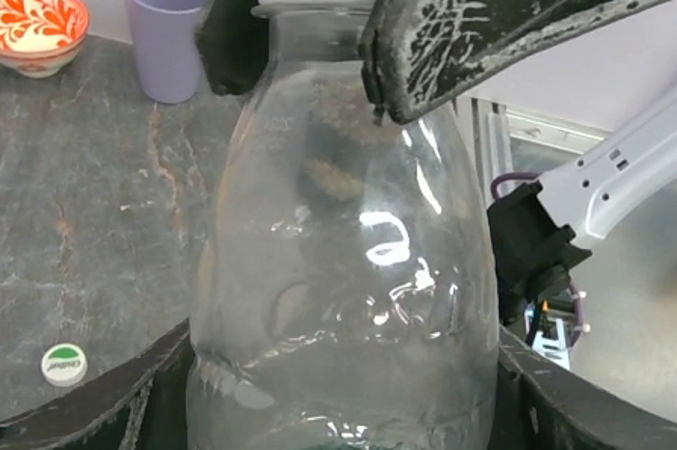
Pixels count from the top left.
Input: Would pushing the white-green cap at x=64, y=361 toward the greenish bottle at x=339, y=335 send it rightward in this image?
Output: Yes.
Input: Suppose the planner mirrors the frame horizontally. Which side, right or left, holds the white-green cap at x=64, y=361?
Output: Right.
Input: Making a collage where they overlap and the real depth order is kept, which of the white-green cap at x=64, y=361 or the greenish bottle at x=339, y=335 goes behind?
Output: The white-green cap.
